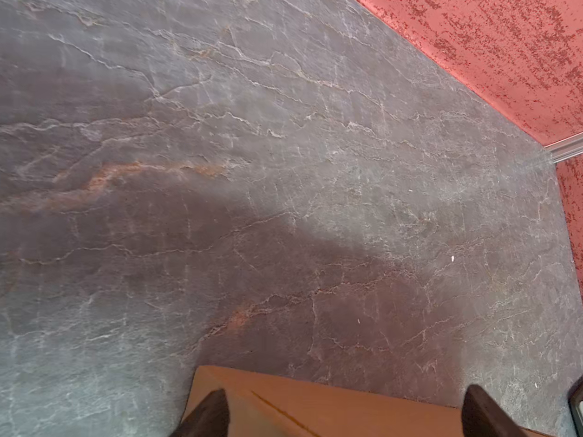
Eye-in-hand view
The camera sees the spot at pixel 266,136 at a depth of 27 cm.
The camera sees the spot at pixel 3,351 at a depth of 17 cm.
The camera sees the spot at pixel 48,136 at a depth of 20 cm.
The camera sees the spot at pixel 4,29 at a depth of 20 cm.
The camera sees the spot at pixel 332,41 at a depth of 34 cm.
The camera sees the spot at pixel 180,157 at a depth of 23 cm.
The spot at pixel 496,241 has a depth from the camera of 43 cm.
